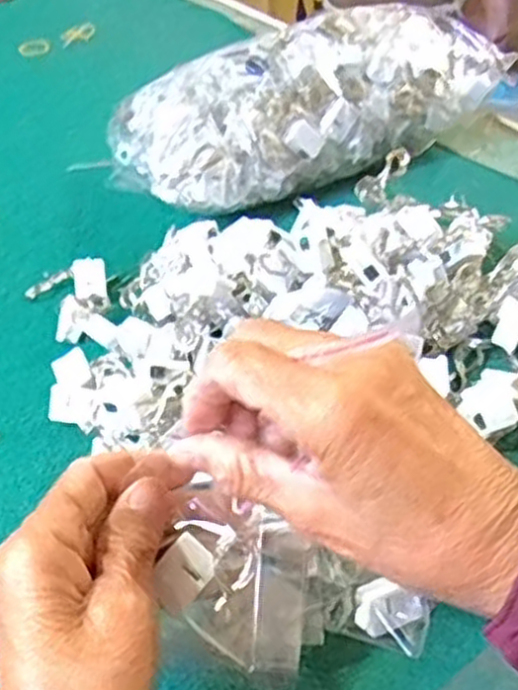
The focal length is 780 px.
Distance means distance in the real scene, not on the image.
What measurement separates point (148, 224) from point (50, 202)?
0.09 m

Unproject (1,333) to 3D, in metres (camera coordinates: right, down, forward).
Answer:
(-0.165, -0.007, 0.502)

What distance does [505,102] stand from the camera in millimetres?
1826

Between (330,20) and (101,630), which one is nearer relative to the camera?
(101,630)

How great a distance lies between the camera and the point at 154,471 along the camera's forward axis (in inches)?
11.70

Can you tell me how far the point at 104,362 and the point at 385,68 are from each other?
11.95 inches

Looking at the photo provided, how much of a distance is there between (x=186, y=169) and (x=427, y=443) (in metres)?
0.34

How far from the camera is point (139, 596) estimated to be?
24.9cm

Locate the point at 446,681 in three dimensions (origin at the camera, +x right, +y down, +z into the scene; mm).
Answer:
(76, 137, 315)

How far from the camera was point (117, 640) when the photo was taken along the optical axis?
23.8cm

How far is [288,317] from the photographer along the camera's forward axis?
1.471 feet

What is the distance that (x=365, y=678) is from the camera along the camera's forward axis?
31.9 cm

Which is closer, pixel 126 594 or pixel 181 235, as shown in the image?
pixel 126 594

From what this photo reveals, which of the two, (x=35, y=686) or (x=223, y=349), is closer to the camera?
(x=35, y=686)

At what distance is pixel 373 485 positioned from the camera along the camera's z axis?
0.24 meters

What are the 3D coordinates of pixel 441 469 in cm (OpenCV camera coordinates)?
(5.8, 4.0, 24.9)

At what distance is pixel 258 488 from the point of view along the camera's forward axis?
0.890 ft

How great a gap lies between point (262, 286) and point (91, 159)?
0.27 m

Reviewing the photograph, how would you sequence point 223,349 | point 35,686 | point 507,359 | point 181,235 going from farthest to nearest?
point 181,235 > point 507,359 > point 223,349 > point 35,686

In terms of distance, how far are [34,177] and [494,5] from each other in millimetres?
1358

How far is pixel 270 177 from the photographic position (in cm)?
56.1

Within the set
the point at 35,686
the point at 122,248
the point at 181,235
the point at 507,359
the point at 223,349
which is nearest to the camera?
the point at 35,686
